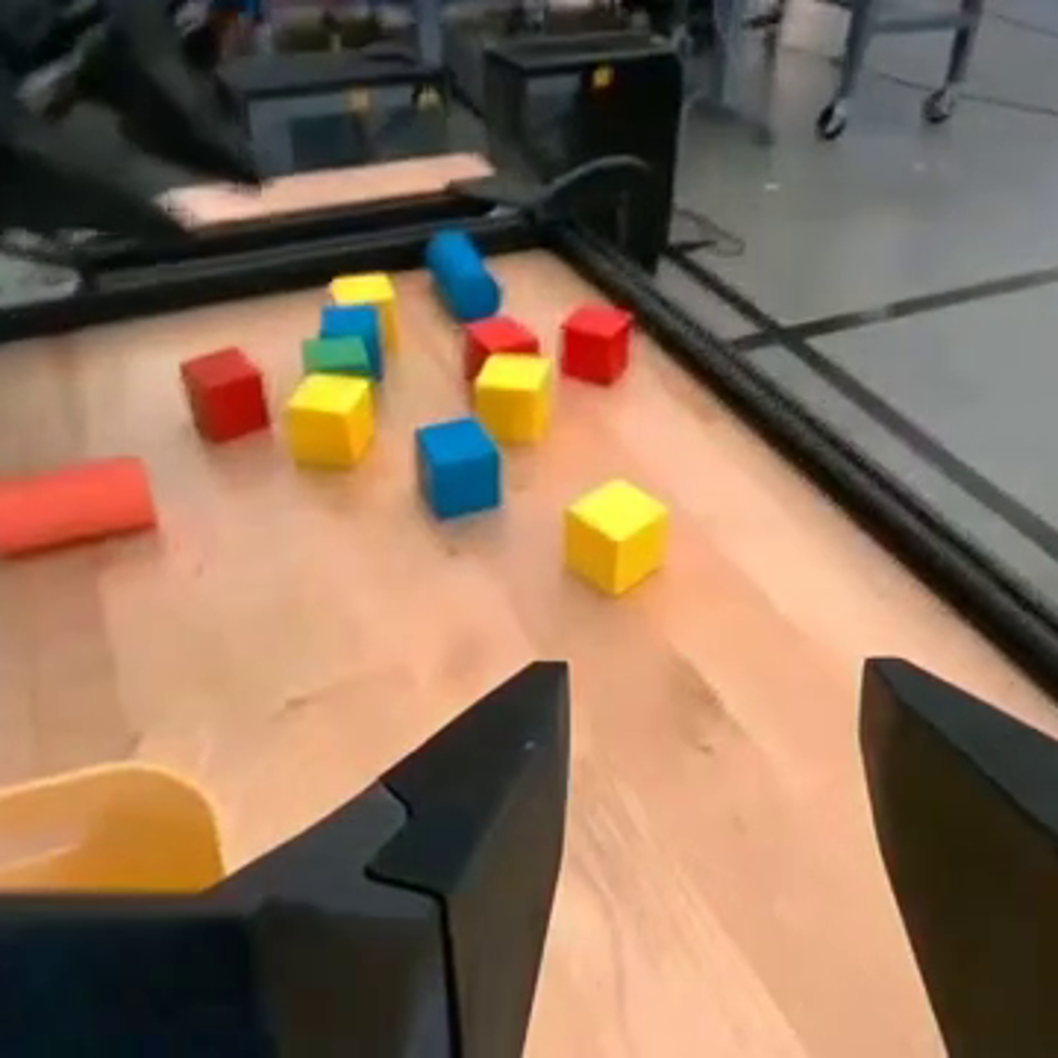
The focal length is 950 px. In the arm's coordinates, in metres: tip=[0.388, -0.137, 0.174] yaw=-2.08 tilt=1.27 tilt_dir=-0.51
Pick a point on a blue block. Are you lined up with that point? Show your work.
Blue block: at (459, 465)
Where the gripper would land if lowered straight down: below the picture
Offset right in the picture ≈ -0.077 m
Offset up in the picture ≈ 0.257 m
Picture right, in the arm's axes = (cos(yaw), sin(yaw)) = (cos(-2.08), sin(-2.08)) = (-0.487, -0.873)
Picture up, in the arm's axes = (-sin(yaw), cos(yaw)) = (0.873, -0.487)
Move = offset right × picture right + offset up × picture up = -0.077 × (-0.487, -0.873) + 0.257 × (0.873, -0.487) = (0.262, -0.058) m
Target = tip + move = (0.388, -0.137) + (0.262, -0.058) = (0.650, -0.195) m
Length of the move = √(0.262² + (-0.058)²) = 0.268 m
Lined up (within 0.02 m)? 0.268 ≥ 0.02, so no
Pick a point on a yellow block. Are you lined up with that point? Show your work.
Yellow block: at (618, 515)
Where the gripper would land if lowered straight down: below the picture
Offset right in the picture ≈ -0.010 m
Offset up in the picture ≈ 0.226 m
Picture right, in the arm's axes = (cos(yaw), sin(yaw)) = (cos(-2.08), sin(-2.08)) = (-0.487, -0.873)
Picture up, in the arm's axes = (-sin(yaw), cos(yaw)) = (0.873, -0.487)
Move = offset right × picture right + offset up × picture up = -0.010 × (-0.487, -0.873) + 0.226 × (0.873, -0.487) = (0.202, -0.101) m
Target = tip + move = (0.388, -0.137) + (0.202, -0.101) = (0.590, -0.238) m
Length of the move = √(0.202² + (-0.101)²) = 0.226 m
Lined up (within 0.02 m)? 0.226 ≥ 0.02, so no
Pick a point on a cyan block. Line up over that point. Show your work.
Cyan block: at (351, 321)
Where the gripper would land if lowered straight down: below the picture
Offset right in the picture ≈ -0.147 m
Offset up in the picture ≈ 0.370 m
Picture right, in the arm's axes = (cos(yaw), sin(yaw)) = (cos(-2.08), sin(-2.08)) = (-0.487, -0.873)
Picture up, in the arm's axes = (-sin(yaw), cos(yaw)) = (0.873, -0.487)
Move = offset right × picture right + offset up × picture up = -0.147 × (-0.487, -0.873) + 0.370 × (0.873, -0.487) = (0.395, -0.052) m
Target = tip + move = (0.388, -0.137) + (0.395, -0.052) = (0.783, -0.189) m
Length of the move = √(0.395² + (-0.052)²) = 0.398 m
Lined up before moving (within 0.02 m)? 0.398 ≥ 0.02, so no
